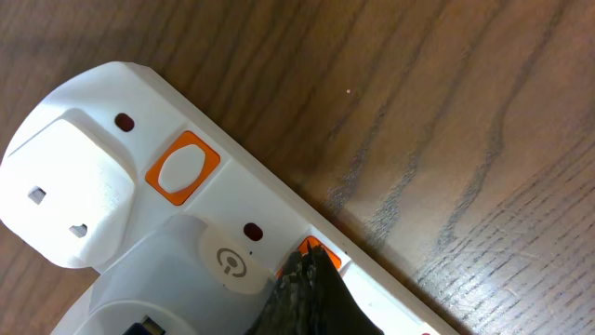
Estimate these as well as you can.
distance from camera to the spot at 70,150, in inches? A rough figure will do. around 4 inches
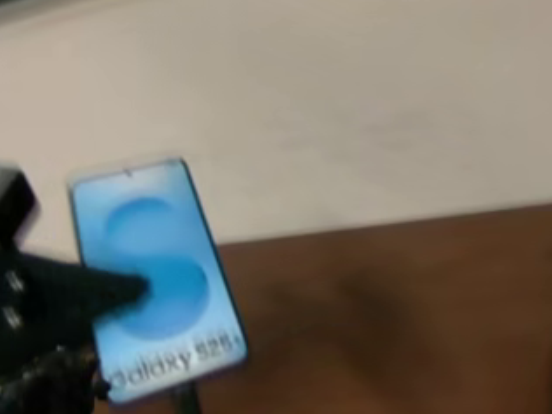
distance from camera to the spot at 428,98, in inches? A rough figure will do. around 24 inches
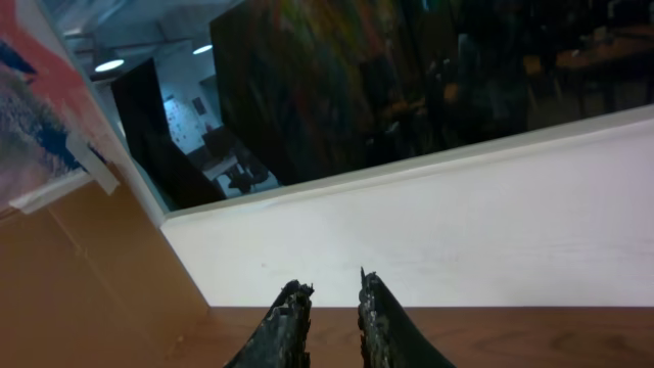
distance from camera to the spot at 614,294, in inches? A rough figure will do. around 25 inches
